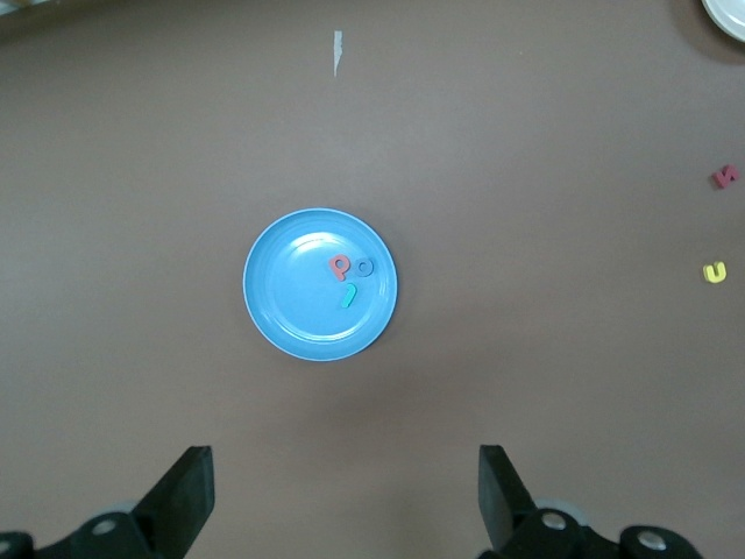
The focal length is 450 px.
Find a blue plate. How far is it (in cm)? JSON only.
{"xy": [292, 292], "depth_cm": 59.7}
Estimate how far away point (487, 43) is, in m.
0.557
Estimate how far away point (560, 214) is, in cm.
58.2
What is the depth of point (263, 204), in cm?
58.9
